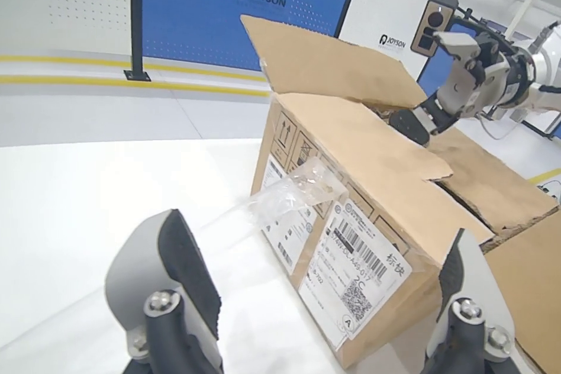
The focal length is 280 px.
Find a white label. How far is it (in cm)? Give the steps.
Location: (357, 269)
Edges: (317, 246), (377, 311)
Span in pixels = sqrt((377 - 317)^2 + (311 - 246)^2) = 88 px
Actual span: about 7.9 cm
Depth = focal length * actual span / span in pixels = 280 * 7.9 / 88 = 25.1 cm
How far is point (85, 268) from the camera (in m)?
0.26
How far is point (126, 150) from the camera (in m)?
0.39
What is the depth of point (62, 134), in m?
1.22
